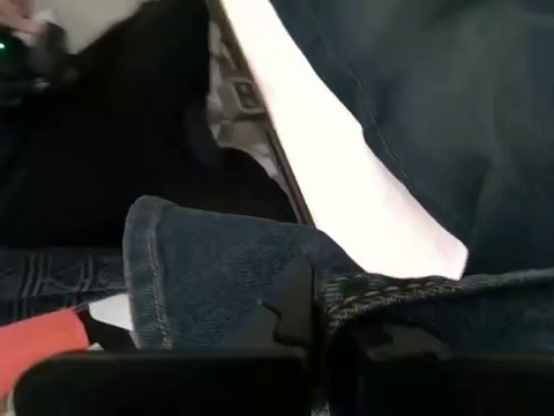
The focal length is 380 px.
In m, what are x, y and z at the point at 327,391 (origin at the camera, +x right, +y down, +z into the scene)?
(0.011, 0.041, 0.084)

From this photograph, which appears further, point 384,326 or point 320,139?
point 320,139

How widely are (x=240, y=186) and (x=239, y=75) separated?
14.2 centimetres

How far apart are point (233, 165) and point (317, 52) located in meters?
0.17

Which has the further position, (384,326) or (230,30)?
(230,30)

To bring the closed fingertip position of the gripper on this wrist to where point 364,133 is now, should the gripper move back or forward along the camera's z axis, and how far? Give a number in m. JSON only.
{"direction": "forward", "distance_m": 0.306}

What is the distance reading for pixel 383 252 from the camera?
44.1 cm

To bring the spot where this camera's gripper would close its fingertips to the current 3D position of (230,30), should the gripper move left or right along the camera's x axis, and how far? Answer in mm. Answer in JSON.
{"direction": "left", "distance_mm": 70}

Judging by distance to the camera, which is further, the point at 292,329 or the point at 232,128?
the point at 232,128

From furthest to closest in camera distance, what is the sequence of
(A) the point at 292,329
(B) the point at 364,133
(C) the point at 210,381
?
(B) the point at 364,133 → (A) the point at 292,329 → (C) the point at 210,381

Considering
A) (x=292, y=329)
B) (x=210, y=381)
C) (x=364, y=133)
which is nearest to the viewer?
(x=210, y=381)

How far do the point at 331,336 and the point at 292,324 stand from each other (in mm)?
14

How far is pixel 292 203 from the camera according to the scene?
0.49 metres

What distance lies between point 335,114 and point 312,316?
38.9cm

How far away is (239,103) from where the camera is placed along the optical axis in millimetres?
458

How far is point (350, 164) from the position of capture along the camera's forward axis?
1.445 ft

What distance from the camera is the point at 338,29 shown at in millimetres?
407

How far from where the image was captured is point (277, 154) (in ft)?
1.59

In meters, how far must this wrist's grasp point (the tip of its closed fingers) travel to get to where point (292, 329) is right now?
0.05

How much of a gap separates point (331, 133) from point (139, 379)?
429 millimetres

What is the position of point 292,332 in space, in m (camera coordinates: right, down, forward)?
(0.003, 0.021, 0.064)

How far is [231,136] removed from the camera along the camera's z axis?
19.02 inches

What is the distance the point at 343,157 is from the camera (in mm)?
443

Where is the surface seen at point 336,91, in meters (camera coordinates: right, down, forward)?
(0.068, -0.132, 0.427)

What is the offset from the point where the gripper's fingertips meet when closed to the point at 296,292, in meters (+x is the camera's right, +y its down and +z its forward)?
(-0.005, -0.001, -0.030)

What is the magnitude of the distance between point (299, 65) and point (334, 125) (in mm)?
83

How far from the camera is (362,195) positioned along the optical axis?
44.0 cm
